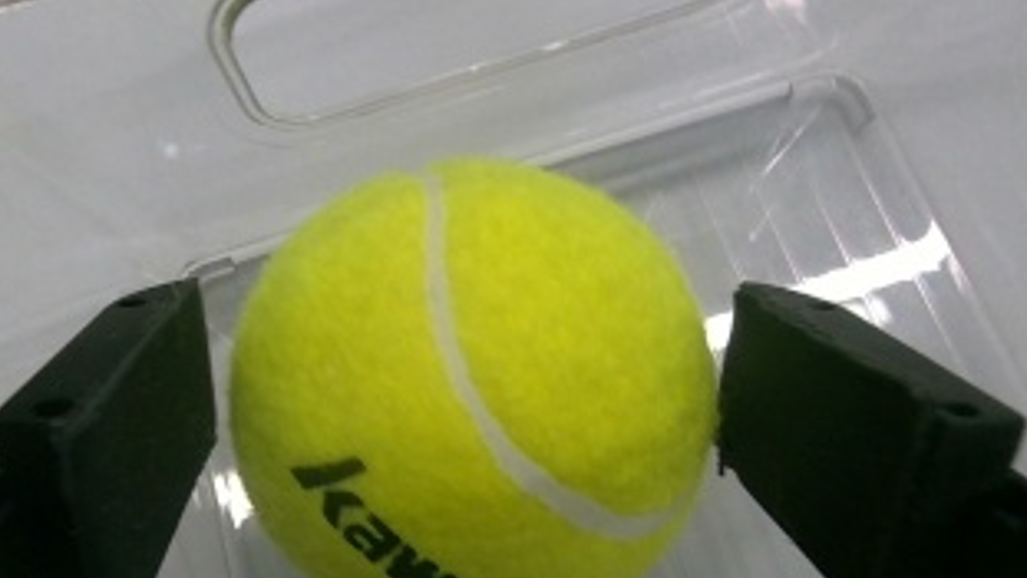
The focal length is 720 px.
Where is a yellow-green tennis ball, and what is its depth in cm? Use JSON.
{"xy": [473, 374], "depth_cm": 7.8}
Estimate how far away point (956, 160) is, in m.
0.138
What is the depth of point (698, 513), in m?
0.126
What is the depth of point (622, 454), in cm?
8.3
